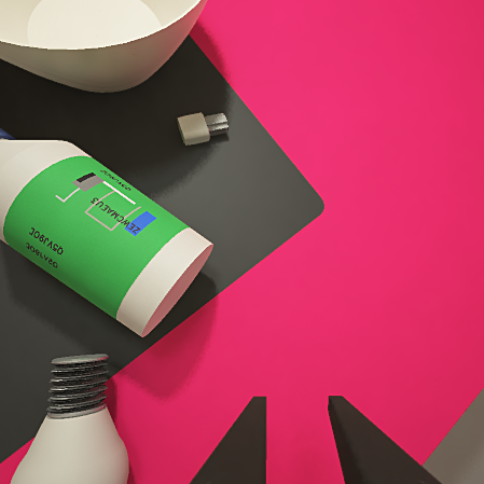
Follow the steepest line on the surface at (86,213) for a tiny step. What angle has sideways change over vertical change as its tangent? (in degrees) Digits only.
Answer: 86
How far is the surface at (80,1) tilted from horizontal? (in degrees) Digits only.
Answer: 0
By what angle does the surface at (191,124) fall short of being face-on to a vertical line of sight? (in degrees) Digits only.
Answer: 1
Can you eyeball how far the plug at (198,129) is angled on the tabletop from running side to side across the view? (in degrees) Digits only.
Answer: 20
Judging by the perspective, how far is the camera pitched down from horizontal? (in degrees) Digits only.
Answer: 74
